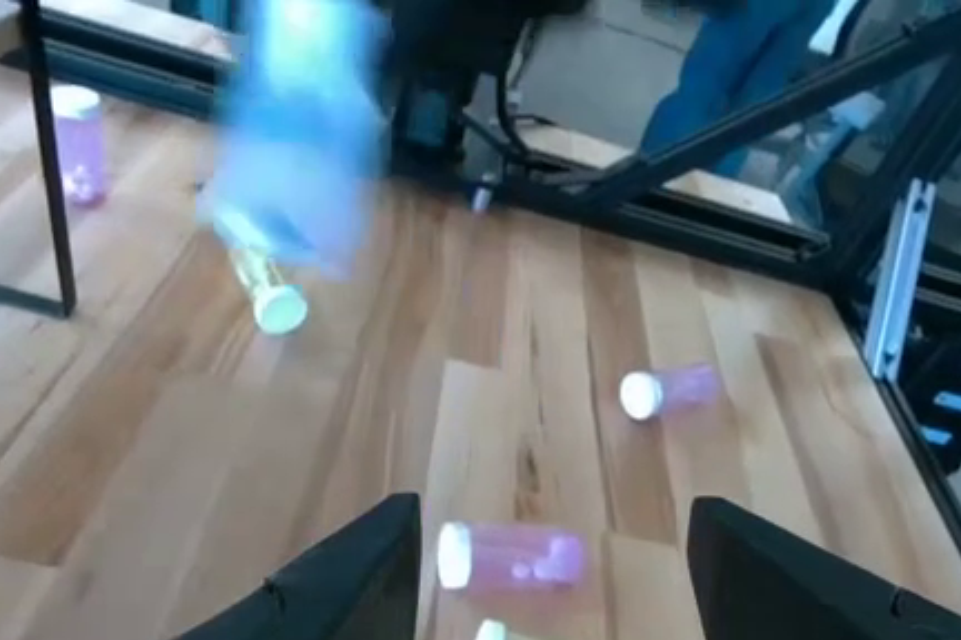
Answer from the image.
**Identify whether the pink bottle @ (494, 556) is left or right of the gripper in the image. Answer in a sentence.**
That's left.

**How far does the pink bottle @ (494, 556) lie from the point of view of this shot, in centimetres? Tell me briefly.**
30.4 cm or so.

